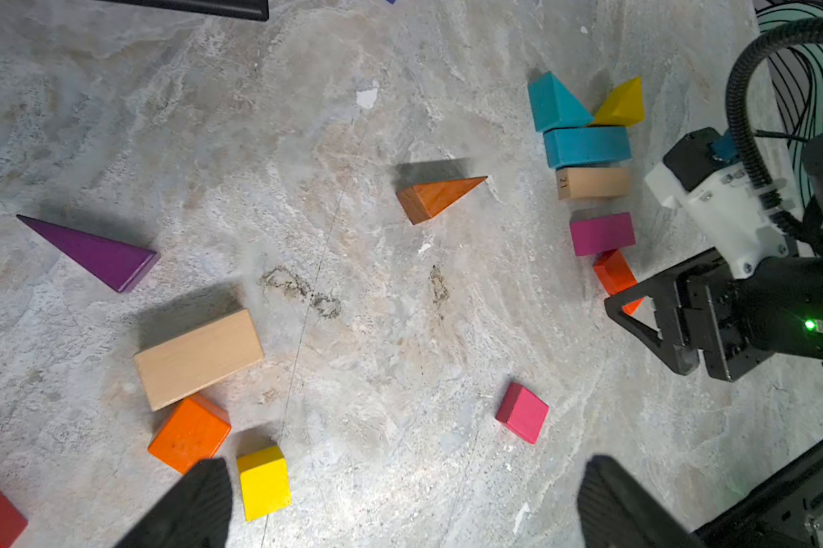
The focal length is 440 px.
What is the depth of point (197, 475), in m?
0.09
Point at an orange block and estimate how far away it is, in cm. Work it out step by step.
Location: (192, 436)
Endpoints: (168, 418), (217, 451)
Span in the image = √((217 − 168)² + (451 − 418)²) = 59 px
Physical span ≈ 2.9 cm
Distance = focal length × physical span / span in the image = 440 × 2.9 / 59 = 21.6 cm
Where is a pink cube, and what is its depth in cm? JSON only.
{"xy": [522, 411], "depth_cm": 32.8}
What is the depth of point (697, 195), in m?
0.31
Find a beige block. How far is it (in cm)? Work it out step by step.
Location: (192, 361)
Endpoints: (188, 332), (210, 384)
Span in the image = √((210 − 188)² + (384 − 332)²) = 56 px
Physical span ≈ 2.8 cm
Distance = focal length × physical span / span in the image = 440 × 2.8 / 56 = 22.0 cm
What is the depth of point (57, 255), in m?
0.24
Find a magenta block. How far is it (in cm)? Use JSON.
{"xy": [121, 262], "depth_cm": 22.6}
